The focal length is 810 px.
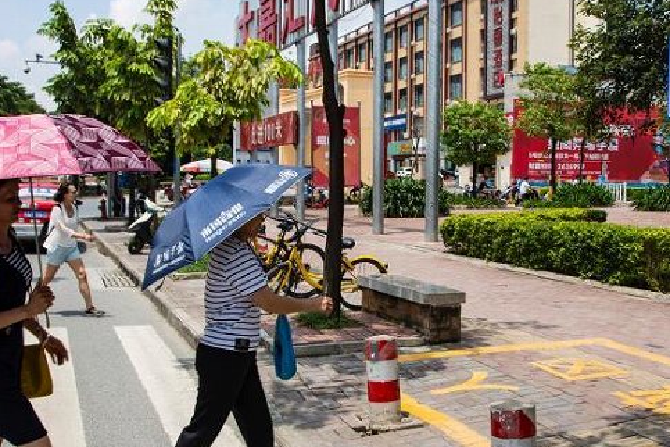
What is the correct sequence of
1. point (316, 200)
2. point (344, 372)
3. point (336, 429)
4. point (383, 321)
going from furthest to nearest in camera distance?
point (316, 200), point (383, 321), point (344, 372), point (336, 429)

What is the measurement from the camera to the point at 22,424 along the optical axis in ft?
11.3

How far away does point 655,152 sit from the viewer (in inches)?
1757

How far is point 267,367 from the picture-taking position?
25.0ft

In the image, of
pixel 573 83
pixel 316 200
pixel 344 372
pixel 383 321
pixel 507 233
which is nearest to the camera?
pixel 344 372

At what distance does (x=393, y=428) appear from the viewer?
18.5 ft

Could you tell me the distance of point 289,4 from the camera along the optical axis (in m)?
26.7

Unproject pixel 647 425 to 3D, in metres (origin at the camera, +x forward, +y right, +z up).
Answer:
(5.79, 2.19, -1.42)

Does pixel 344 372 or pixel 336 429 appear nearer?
pixel 336 429

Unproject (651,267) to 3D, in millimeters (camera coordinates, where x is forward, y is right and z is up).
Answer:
(11551, 4442, -614)

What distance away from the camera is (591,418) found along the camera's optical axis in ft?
19.5

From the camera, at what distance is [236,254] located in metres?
4.09

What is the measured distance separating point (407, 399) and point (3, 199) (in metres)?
3.89

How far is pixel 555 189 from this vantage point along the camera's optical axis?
35.3m

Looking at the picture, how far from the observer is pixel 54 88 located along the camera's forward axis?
27285 mm

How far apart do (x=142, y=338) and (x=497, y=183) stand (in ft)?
148

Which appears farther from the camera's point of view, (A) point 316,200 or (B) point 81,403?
(A) point 316,200

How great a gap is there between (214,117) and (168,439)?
10144 mm

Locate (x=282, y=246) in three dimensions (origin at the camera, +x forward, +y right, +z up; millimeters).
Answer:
(11149, -731, -315)

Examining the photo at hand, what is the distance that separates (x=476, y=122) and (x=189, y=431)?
3780 centimetres

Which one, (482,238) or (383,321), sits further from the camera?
(482,238)

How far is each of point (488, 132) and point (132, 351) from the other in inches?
1338

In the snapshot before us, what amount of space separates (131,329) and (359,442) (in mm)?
5048
